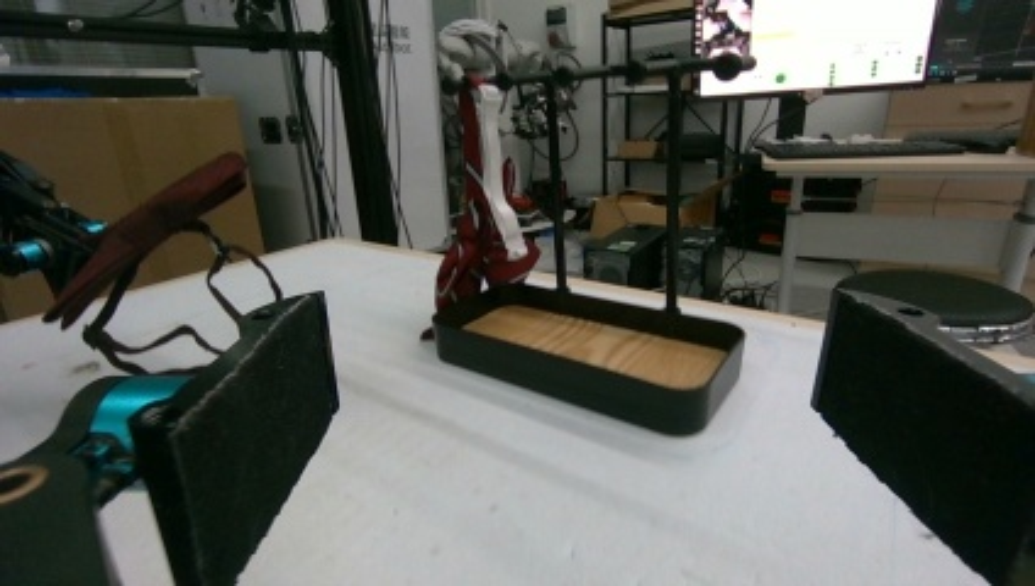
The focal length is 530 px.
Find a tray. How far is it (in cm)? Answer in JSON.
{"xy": [638, 362], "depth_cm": 34.5}
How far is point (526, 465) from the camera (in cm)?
26.7
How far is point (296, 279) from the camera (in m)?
0.58
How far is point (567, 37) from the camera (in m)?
3.36
